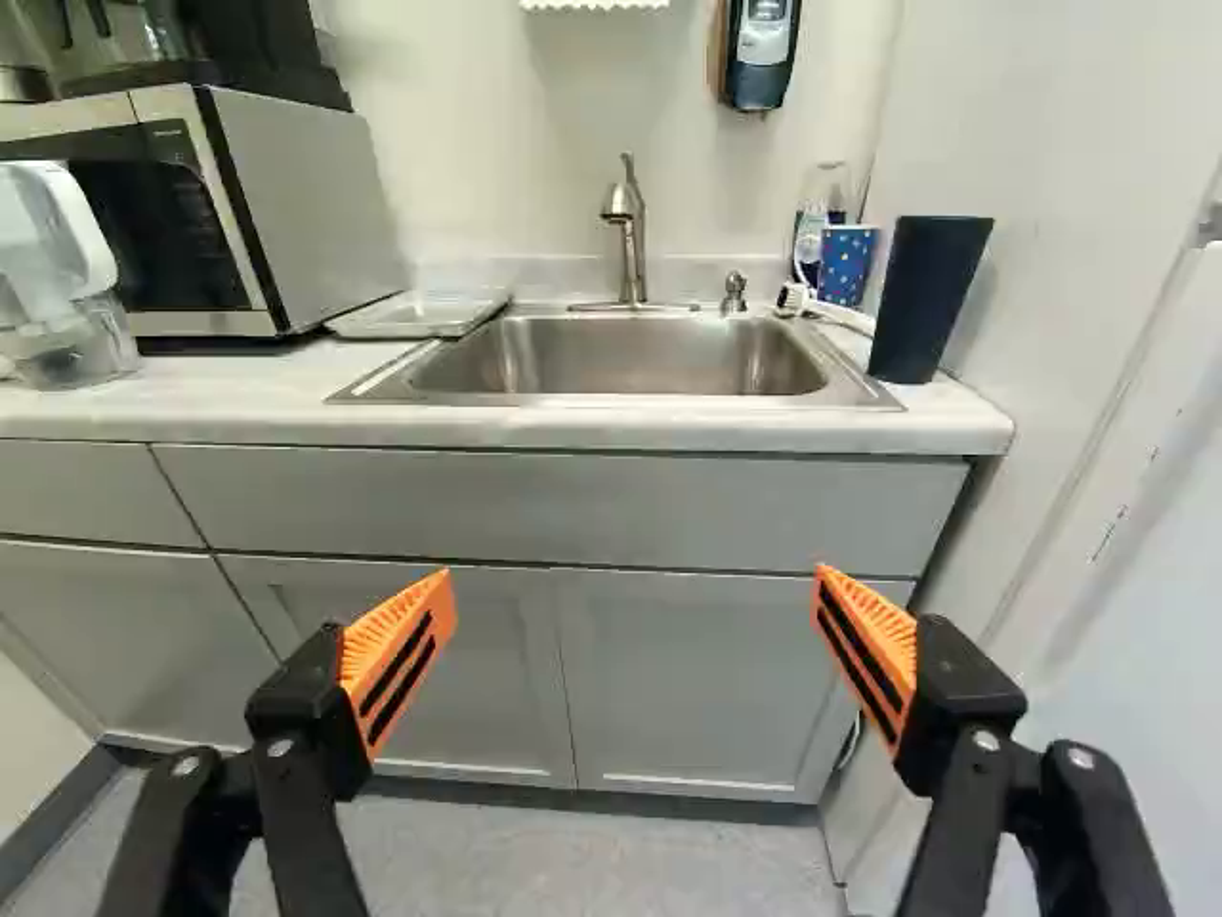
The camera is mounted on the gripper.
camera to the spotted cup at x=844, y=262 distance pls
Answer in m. 0.762 m
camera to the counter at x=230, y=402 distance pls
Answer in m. 0.519 m
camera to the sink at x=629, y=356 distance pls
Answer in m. 0.885 m
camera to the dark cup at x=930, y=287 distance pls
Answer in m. 0.467 m
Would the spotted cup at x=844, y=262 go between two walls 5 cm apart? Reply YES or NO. NO
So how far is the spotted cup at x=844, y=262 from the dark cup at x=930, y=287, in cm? 34.2 cm
